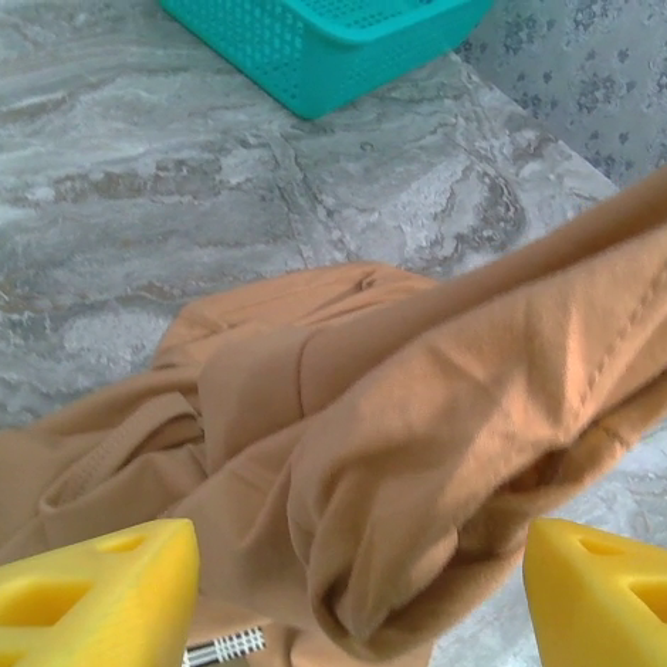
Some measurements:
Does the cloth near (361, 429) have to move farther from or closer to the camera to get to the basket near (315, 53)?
farther
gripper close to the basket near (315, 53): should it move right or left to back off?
right
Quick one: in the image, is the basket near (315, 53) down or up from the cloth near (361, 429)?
up
